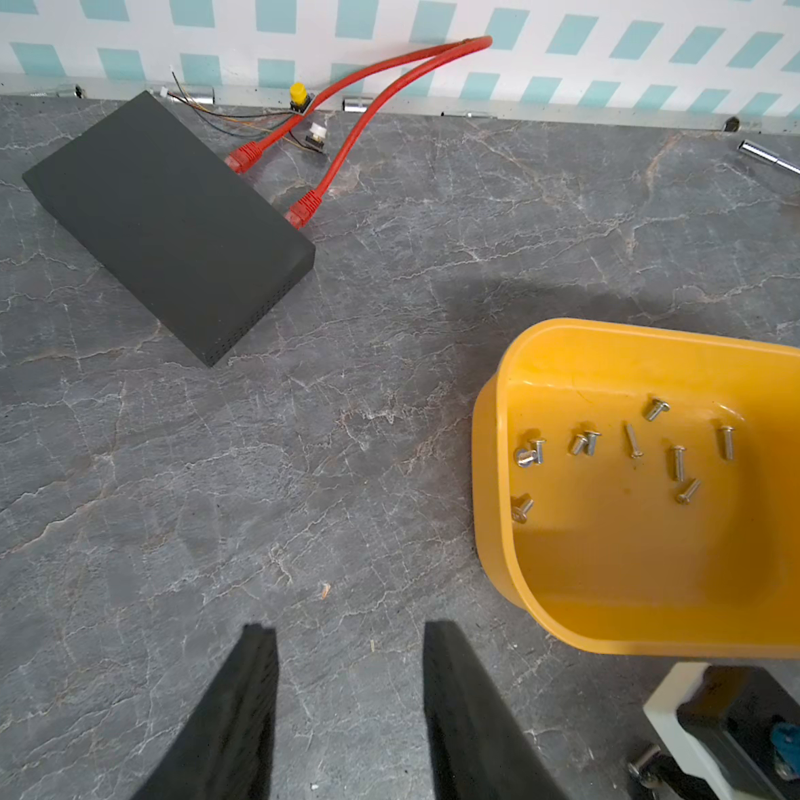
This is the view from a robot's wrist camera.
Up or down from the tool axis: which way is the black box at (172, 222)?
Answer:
Move the gripper up.
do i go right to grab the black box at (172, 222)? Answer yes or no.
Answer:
no
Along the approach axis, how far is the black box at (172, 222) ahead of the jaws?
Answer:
0.238 meters ahead.
